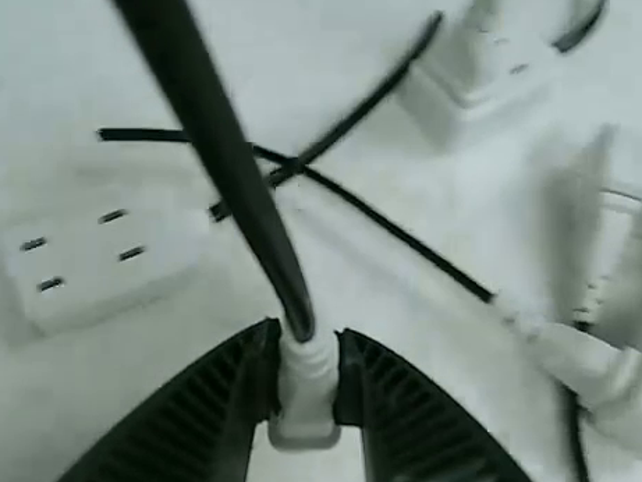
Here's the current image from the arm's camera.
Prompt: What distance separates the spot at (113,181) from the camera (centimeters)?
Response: Its depth is about 21.0 cm.

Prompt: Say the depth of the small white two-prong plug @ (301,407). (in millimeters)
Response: That's 123 mm.

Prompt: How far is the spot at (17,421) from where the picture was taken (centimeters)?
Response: 17.2 cm or so.

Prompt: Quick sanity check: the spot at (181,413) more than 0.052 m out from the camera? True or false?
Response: True.

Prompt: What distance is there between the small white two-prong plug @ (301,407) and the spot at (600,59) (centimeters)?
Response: About 20.3 cm.

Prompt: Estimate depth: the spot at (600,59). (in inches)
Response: Approximately 10.0 in.

